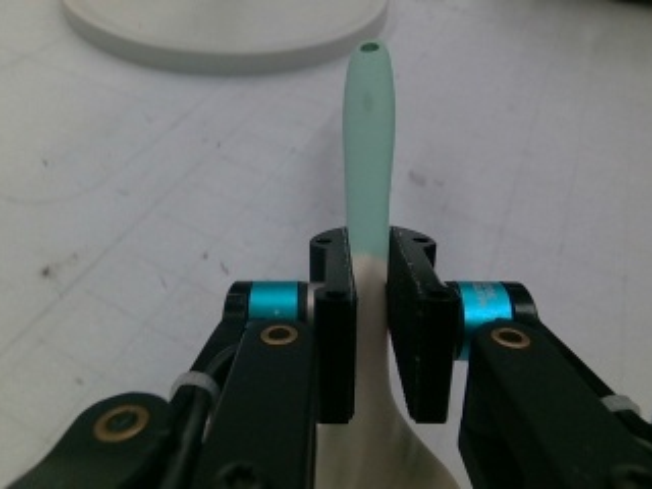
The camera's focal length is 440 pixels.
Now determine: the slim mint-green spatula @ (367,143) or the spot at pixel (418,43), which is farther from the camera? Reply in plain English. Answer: Between the slim mint-green spatula @ (367,143) and the spot at pixel (418,43), the one lying at greater depth is the spot at pixel (418,43).
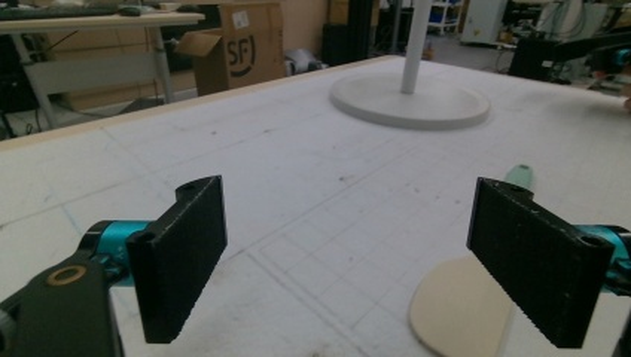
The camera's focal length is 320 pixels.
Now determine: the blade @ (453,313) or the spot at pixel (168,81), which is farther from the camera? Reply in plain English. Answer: Between the blade @ (453,313) and the spot at pixel (168,81), the one lying at greater depth is the spot at pixel (168,81).
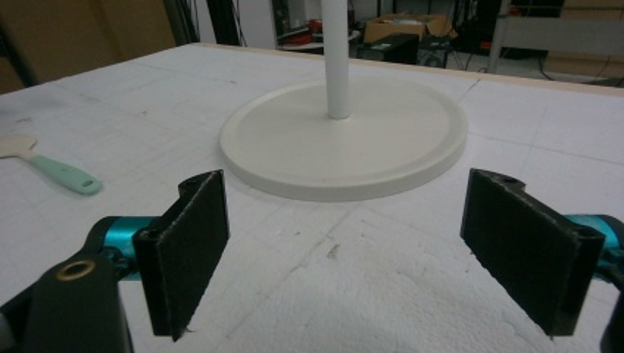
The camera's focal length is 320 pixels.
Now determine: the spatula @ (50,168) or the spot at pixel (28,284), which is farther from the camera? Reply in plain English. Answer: Between the spatula @ (50,168) and the spot at pixel (28,284), the one lying at greater depth is the spatula @ (50,168).
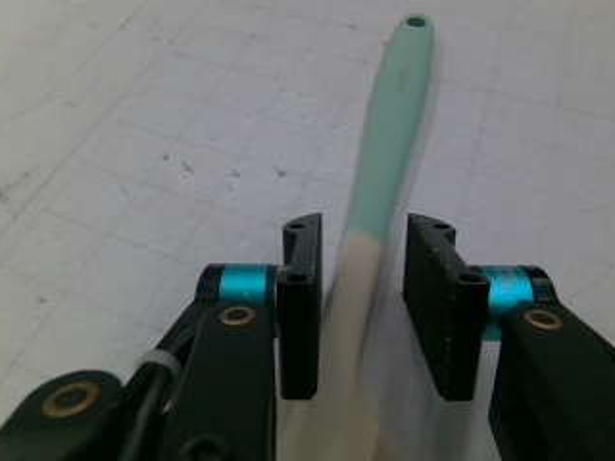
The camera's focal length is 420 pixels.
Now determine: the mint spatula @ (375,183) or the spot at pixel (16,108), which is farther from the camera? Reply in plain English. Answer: Between the mint spatula @ (375,183) and the spot at pixel (16,108), the one lying at greater depth is the spot at pixel (16,108).
